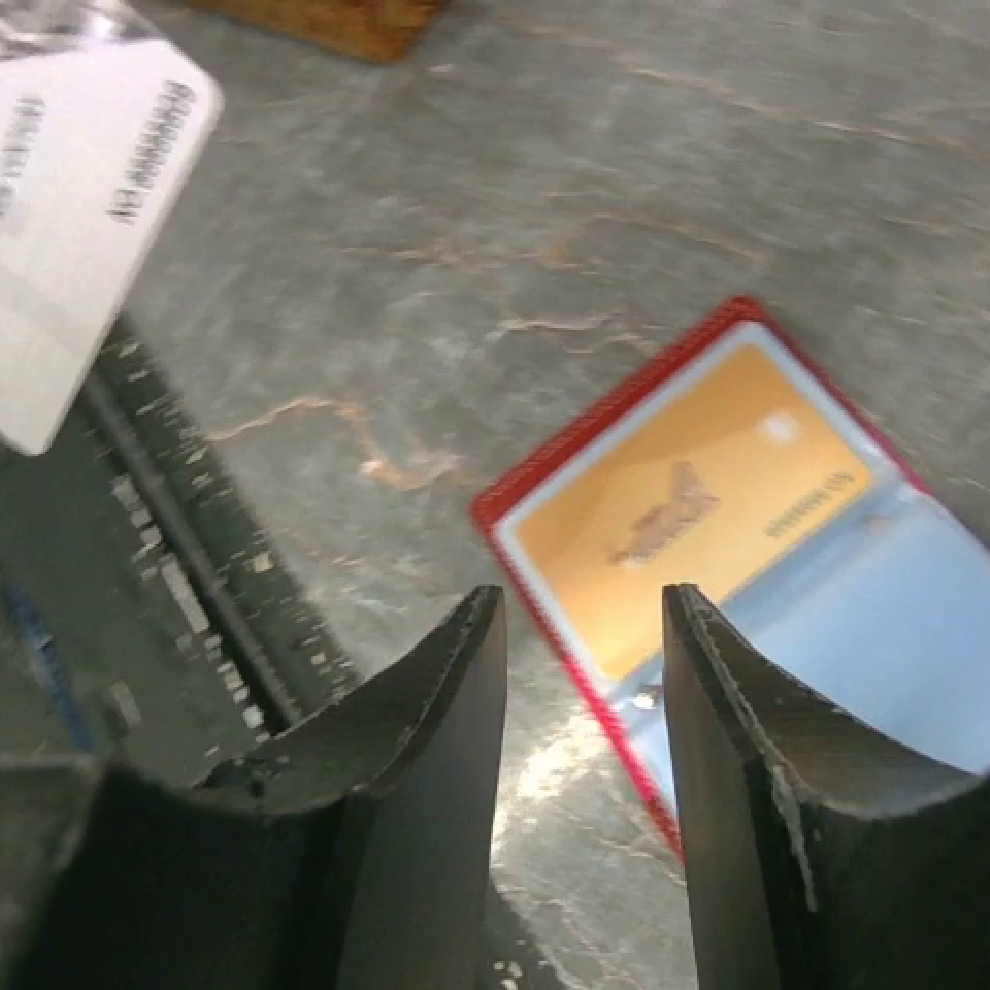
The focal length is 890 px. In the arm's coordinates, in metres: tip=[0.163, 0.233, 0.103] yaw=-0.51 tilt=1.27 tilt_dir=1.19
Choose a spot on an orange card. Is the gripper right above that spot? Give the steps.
Orange card: at (691, 508)
Spot straight below the gripper: (718, 682)
Offset right in the image ≈ -0.003 m
Offset up in the image ≈ 0.044 m
Image right, in the arm's axes = (cos(yaw), sin(yaw)) = (cos(-0.51), sin(-0.51)) = (0.873, -0.488)
Image up, in the arm's axes = (-sin(yaw), cos(yaw)) = (0.488, 0.873)
Move = offset right × image right + offset up × image up = -0.003 × (0.873, -0.488) + 0.044 × (0.488, 0.873) = (0.019, 0.040) m
Target = tip + move = (0.163, 0.233) + (0.019, 0.040) = (0.182, 0.273) m
Distance to move = √(0.019² + 0.040²) = 0.044 m
Lined up (within 0.02 m)? 0.044 ≥ 0.02, so no
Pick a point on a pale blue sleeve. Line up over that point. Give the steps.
Pale blue sleeve: at (939, 640)
Spot straight below the gripper: (718, 682)
Offset right in the image ≈ 0.054 m
Offset up in the image ≈ 0.005 m
Image right, in the arm's axes = (cos(yaw), sin(yaw)) = (cos(-0.51), sin(-0.51)) = (0.873, -0.488)
Image up, in the arm's axes = (-sin(yaw), cos(yaw)) = (0.488, 0.873)
Move = offset right × image right + offset up × image up = 0.054 × (0.873, -0.488) + 0.005 × (0.488, 0.873) = (0.050, -0.022) m
Target = tip + move = (0.163, 0.233) + (0.050, -0.022) = (0.213, 0.211) m
Distance to move = √(0.050² + (-0.022)²) = 0.055 m
Already lined up (within 0.02 m)? 0.055 ≥ 0.02, so no
